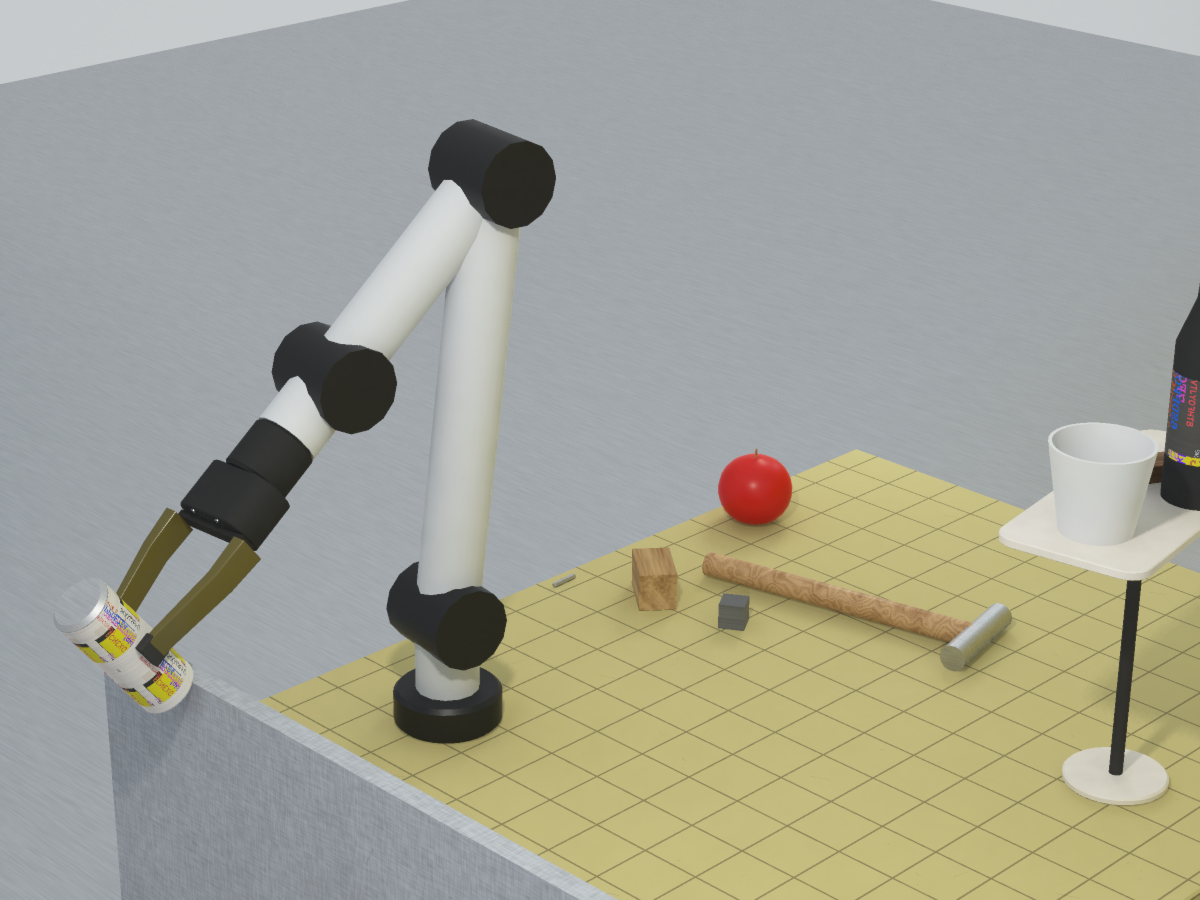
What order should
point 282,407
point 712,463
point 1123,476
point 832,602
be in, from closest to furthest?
point 1123,476 → point 282,407 → point 832,602 → point 712,463

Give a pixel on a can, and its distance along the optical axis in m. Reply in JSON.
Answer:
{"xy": [116, 645], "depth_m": 2.084}

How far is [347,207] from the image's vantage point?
6.05 metres

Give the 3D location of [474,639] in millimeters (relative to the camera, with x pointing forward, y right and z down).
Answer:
(2295, -113, 171)

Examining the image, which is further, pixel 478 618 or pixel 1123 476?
pixel 478 618

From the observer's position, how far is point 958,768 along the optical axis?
228.4 centimetres

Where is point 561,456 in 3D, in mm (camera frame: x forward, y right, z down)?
(4664, -71, 12)

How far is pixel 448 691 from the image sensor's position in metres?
2.32

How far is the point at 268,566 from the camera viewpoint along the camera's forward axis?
4226mm

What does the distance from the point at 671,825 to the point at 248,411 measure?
2.79 meters

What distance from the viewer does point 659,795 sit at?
2.24m

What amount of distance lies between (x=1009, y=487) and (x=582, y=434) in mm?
799

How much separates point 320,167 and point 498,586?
243.6 cm

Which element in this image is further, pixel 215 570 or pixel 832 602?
pixel 832 602

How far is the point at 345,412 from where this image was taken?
7.155ft

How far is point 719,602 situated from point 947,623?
0.23 m

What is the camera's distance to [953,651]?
2.45m

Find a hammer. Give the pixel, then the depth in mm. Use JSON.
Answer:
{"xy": [869, 607], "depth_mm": 2539}

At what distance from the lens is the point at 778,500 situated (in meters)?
2.73
